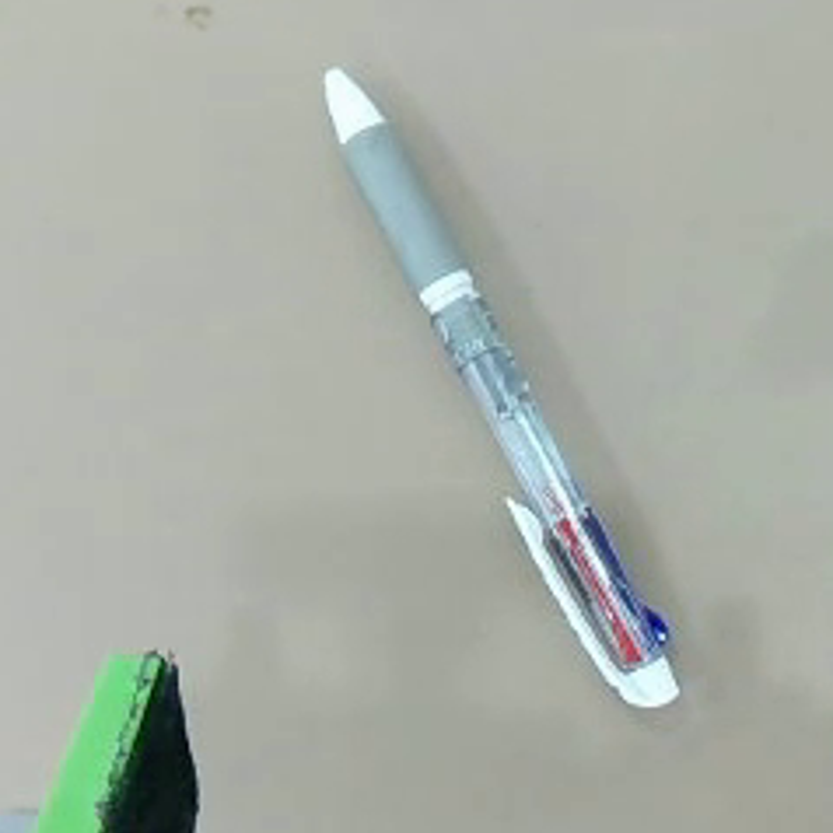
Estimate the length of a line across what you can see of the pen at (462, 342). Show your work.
Physical size ≈ 14.0 cm
Edge pixels: (322, 86), (662, 706)
Size in pixels = sqrt((662 - 322)^2 + (706 - 86)^2) = 707 px
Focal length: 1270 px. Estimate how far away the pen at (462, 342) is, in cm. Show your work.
Distance from the camera = focal length * physical size / size in pixels = 1270 * 14.0 / 707 = 25.1 cm
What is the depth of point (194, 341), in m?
0.259
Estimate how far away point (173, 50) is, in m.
0.267
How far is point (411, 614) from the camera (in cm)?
24.7
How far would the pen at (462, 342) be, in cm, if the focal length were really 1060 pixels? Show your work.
Distance from the camera = focal length * physical size / size in pixels = 1060 * 14.0 / 707 = 21.0 cm
